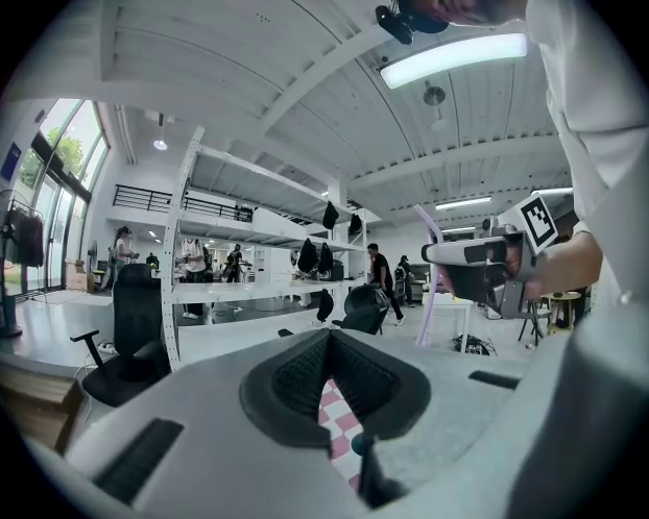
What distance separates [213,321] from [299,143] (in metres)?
2.96

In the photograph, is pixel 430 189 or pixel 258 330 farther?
pixel 430 189

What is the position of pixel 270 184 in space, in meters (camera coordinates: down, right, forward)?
(-0.588, -0.425, 1.131)

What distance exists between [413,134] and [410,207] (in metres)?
2.74

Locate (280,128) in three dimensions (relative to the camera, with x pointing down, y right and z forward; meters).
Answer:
(-1.591, -0.544, 1.530)

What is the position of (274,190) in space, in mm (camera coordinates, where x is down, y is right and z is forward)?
(-587, -421, 1229)

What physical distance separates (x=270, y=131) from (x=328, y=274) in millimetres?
1823

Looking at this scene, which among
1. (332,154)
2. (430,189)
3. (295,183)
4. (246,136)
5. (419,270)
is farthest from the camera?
(419,270)

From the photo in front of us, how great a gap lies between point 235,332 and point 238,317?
170.6cm

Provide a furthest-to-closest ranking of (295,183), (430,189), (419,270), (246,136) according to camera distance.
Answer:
(419,270)
(430,189)
(246,136)
(295,183)

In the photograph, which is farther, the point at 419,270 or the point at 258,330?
the point at 419,270

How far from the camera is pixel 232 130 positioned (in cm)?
121.2

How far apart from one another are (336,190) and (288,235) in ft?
5.39

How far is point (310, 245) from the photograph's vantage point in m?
1.20

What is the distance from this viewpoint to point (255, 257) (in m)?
5.37

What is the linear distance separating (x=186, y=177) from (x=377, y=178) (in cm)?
262.9

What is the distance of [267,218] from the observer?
216.01 inches

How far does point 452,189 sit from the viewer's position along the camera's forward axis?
270.5cm

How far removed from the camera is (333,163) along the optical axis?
2.28m

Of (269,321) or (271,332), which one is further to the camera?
(269,321)

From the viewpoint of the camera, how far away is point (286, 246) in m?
1.66

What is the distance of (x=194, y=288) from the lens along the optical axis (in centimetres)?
82.1

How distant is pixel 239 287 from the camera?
3.552 ft
